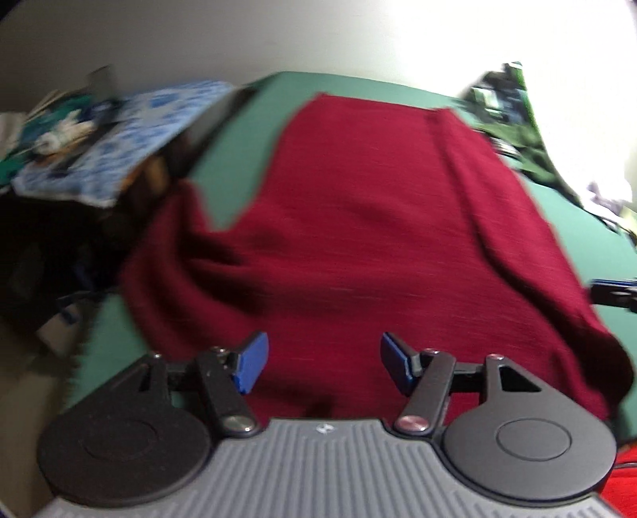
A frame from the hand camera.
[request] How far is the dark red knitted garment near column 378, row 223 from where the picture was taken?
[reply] 28.2cm
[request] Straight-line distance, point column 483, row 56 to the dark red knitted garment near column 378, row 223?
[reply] 64.4cm
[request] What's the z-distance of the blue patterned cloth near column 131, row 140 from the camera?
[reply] 39.8cm
